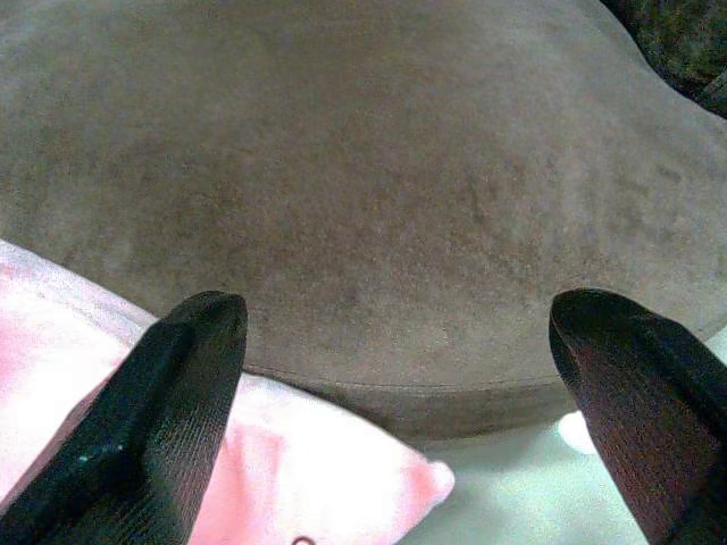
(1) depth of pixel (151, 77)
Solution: 12.5 in
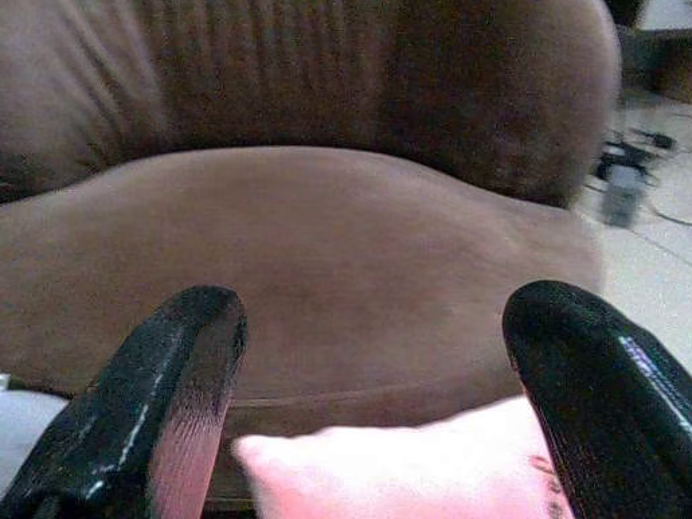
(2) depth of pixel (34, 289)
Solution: 19.0 in
